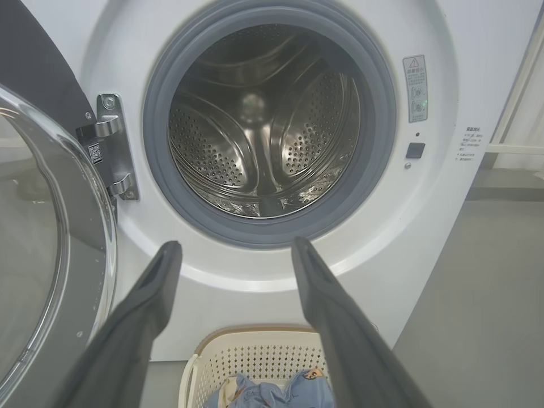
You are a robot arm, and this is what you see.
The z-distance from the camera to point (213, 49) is 326 mm.
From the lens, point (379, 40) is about 316 mm away.
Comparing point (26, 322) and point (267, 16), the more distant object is point (267, 16).
